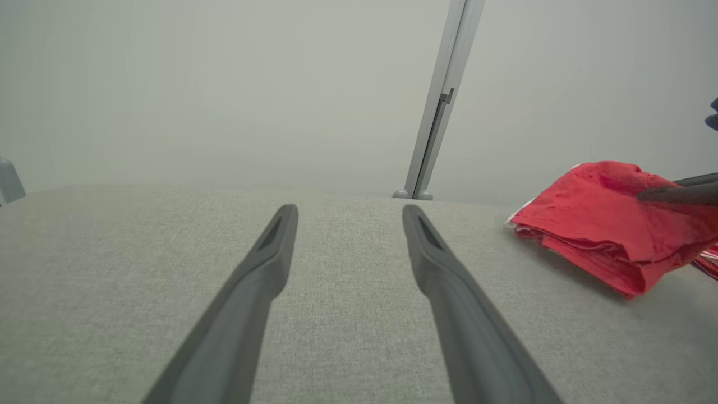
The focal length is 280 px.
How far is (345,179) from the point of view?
706 mm

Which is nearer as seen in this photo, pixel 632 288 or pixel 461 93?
pixel 632 288

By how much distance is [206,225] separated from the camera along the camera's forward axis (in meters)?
0.297

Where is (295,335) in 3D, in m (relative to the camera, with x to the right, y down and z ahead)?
(-0.044, 0.102, 0.193)

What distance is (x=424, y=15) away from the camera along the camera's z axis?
1.802 feet

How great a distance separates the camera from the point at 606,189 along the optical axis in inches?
12.57

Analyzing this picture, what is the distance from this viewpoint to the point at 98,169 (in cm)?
64.8

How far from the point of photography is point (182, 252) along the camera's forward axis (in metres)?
0.253

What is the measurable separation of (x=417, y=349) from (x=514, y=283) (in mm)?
134

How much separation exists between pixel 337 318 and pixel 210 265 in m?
0.124

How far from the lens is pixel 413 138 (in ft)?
2.190

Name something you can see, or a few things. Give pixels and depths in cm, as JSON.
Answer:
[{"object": "grey post", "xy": [443, 95], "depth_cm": 64.2}]

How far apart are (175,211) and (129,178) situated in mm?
499

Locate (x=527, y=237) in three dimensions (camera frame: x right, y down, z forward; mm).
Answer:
(214, 58, 346)

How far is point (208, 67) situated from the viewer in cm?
56.4

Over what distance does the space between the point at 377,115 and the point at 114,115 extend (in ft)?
1.928

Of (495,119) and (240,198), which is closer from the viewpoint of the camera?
(240,198)

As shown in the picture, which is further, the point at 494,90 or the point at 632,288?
the point at 494,90
